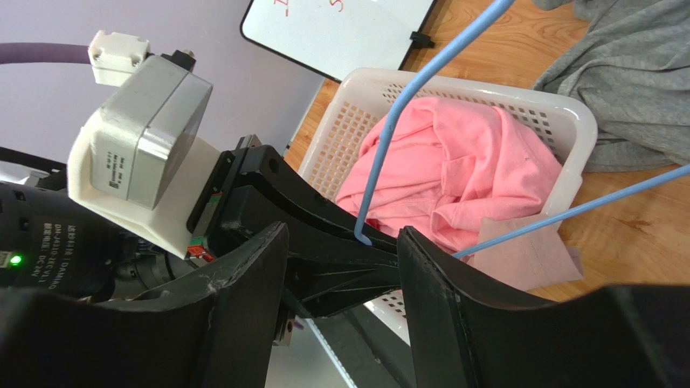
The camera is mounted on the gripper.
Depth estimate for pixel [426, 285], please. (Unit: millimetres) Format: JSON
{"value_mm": 92}
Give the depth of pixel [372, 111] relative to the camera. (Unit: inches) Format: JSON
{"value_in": 21}
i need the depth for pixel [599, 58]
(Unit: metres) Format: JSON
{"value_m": 0.33}
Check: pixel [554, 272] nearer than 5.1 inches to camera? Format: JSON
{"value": false}
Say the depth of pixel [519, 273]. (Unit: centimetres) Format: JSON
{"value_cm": 26}
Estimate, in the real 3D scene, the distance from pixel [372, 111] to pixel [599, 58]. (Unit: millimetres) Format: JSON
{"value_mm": 288}
